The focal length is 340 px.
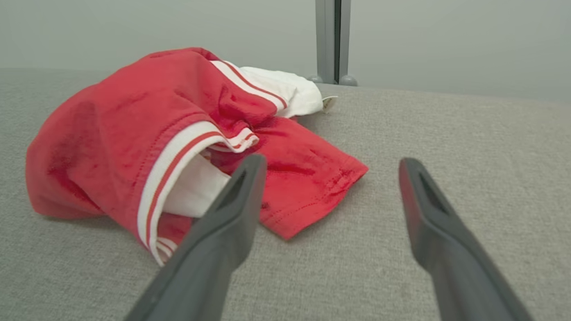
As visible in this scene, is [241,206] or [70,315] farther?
[70,315]

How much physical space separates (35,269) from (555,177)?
1.169 feet

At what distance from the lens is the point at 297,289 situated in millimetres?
187

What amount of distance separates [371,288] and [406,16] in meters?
0.56

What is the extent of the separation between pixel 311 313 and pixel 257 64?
0.63m

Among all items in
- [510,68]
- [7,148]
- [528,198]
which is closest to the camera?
[528,198]

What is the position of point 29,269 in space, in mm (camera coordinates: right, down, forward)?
(-147, 63, 217)

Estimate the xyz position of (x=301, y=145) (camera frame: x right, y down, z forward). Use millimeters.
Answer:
(11, -11, 237)

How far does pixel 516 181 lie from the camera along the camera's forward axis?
0.23 m

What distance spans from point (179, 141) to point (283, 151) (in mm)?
74

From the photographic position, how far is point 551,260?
0.596 ft

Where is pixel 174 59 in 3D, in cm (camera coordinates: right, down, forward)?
(-7.3, -6.8, 23.5)

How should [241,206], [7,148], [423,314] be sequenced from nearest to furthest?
[241,206] < [423,314] < [7,148]

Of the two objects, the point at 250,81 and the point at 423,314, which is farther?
the point at 250,81

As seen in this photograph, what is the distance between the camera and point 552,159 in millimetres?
254

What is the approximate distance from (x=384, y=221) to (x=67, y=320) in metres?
0.18

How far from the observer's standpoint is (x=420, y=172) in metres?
0.09

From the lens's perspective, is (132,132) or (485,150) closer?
(132,132)

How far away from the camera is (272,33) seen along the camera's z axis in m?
0.68

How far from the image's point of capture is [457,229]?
7.4cm

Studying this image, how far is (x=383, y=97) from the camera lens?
0.38m

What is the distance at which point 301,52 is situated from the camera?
686mm

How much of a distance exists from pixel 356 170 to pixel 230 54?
57.6 centimetres
